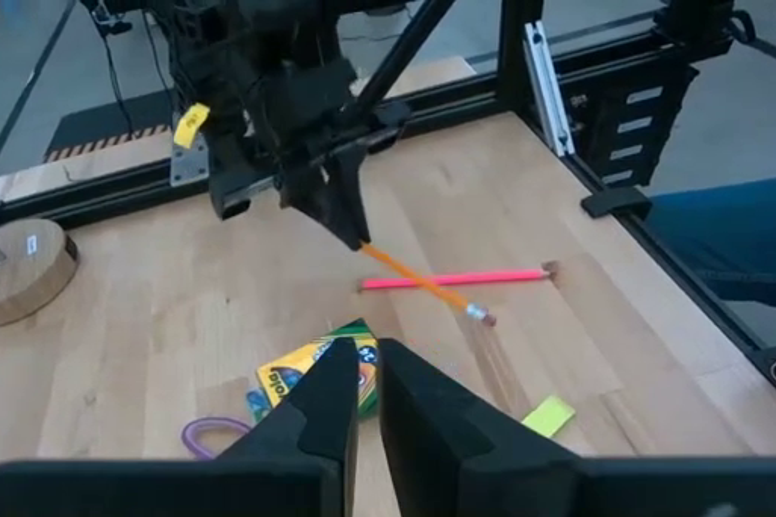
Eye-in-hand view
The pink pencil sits 14.7 inches from the gripper's fingertips.
